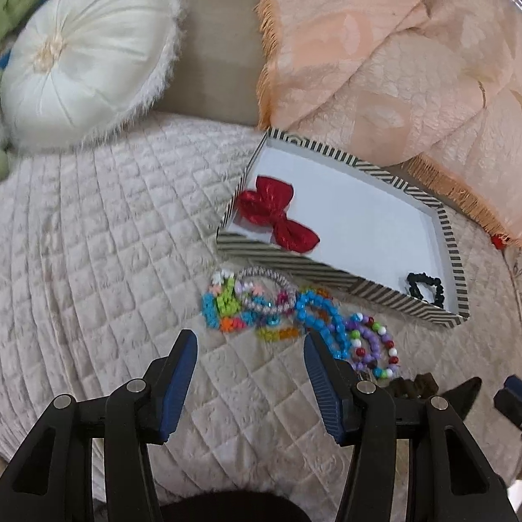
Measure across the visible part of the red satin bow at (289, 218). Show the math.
True size ≈ 9.4 cm
Endpoints: (253, 190), (319, 242)
Apparent size = √((319 - 253)² + (242 - 190)²) = 84 px
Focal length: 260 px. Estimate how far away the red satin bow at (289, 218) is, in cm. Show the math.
Distance = focal length · true size / apparent size = 260 · 9.4 / 84 = 29.1 cm
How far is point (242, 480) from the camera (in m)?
0.17
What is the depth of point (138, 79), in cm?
27.8
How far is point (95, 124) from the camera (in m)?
0.30
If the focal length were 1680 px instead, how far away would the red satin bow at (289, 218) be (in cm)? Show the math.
Distance = focal length · true size / apparent size = 1680 · 9.4 / 84 = 188.0 cm
